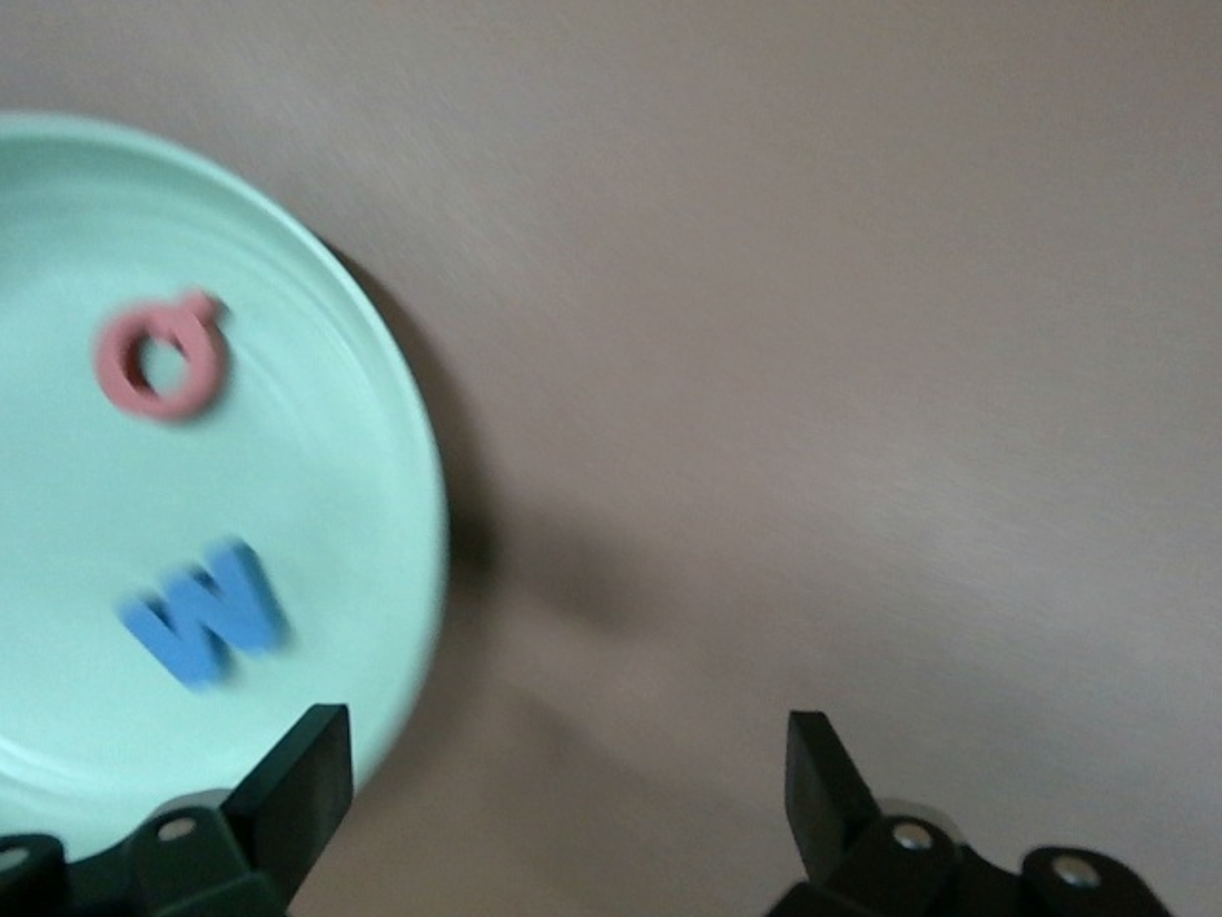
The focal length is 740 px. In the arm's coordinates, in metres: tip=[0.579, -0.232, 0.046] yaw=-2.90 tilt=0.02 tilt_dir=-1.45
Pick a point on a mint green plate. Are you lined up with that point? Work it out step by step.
Mint green plate: at (312, 467)
Spot straight below the gripper: (581, 667)
Error right in the picture ≈ -0.072 m
Error up in the picture ≈ 0.061 m
Picture right, in the arm's axes = (cos(yaw), sin(yaw)) = (cos(-2.90), sin(-2.90)) = (-0.971, -0.239)
Picture up, in the arm's axes = (-sin(yaw), cos(yaw)) = (0.239, -0.971)
Move = error right · picture right + error up · picture up = -0.072 · (-0.971, -0.239) + 0.061 · (0.239, -0.971) = (0.084, -0.042) m
New position = tip + move = (0.579, -0.232) + (0.084, -0.042) = (0.663, -0.274) m
Length of the move = √(0.084² + (-0.042)²) = 0.094 m
Lined up (within 0.02 m)? 0.094 ≥ 0.02, so no
